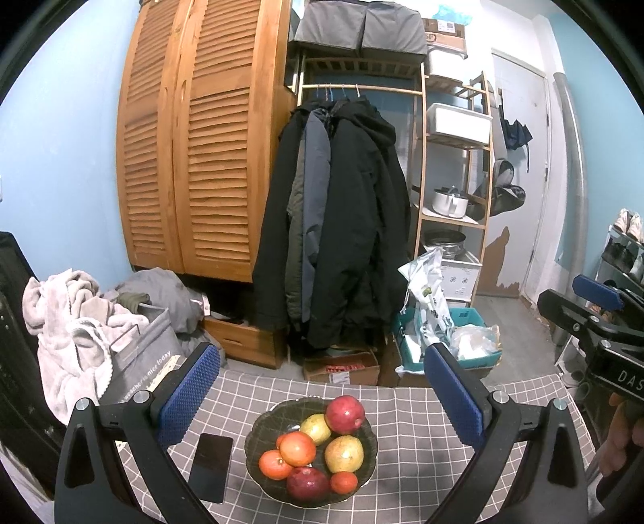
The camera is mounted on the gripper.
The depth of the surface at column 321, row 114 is 658mm.
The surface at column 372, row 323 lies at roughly 811mm from the camera.
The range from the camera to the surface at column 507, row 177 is 768mm.
